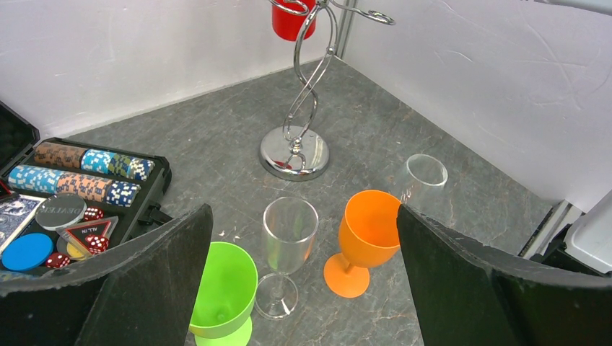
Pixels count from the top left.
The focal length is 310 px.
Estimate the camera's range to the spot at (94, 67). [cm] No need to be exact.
58 cm
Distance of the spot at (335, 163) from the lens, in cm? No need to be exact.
66 cm
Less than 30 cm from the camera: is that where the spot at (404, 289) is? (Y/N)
N
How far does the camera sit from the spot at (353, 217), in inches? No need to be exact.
16 in
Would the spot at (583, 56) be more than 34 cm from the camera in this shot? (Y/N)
Y
